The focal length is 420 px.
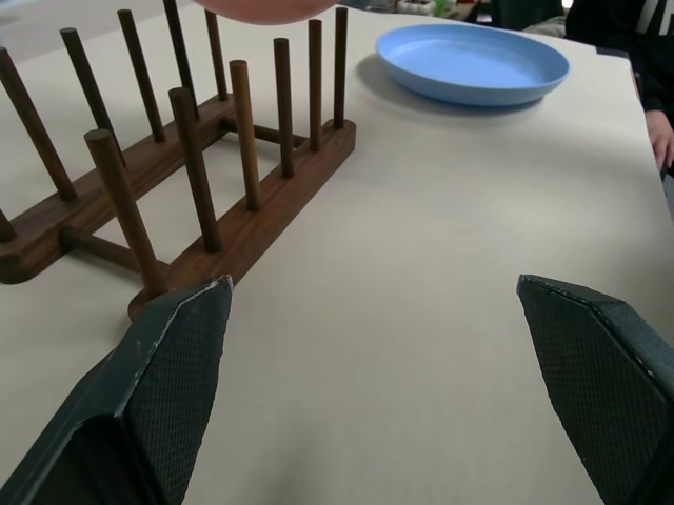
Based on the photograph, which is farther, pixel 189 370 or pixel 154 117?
pixel 154 117

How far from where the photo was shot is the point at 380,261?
22.4cm

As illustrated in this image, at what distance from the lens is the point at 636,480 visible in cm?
6.3

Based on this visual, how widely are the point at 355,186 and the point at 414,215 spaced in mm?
45

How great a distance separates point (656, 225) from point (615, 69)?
304 millimetres

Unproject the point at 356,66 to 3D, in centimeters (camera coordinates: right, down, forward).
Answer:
(2.0, -19.4, 42.5)

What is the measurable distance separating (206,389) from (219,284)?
23 millimetres

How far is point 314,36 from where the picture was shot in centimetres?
22.5

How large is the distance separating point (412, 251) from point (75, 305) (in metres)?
0.171

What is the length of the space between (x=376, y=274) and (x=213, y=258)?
0.268 ft

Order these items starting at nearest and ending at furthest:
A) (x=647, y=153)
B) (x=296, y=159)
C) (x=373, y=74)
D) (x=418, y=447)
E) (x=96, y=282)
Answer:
(x=418, y=447) → (x=96, y=282) → (x=296, y=159) → (x=647, y=153) → (x=373, y=74)

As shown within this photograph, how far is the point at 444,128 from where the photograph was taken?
34.0 centimetres

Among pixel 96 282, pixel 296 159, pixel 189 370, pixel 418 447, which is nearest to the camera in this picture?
pixel 189 370

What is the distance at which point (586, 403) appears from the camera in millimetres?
76

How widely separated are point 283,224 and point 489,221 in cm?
12.3

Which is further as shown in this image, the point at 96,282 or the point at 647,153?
the point at 647,153

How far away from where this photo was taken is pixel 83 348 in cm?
17.8

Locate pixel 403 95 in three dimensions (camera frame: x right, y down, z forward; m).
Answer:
(0.061, -0.149, 0.384)

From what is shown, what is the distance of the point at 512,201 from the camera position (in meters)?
0.268

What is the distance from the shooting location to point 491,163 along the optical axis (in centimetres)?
30.4

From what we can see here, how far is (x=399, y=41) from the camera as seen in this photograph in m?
0.456

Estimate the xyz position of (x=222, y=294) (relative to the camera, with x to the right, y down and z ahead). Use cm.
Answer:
(-2.6, 0.9, 9.6)
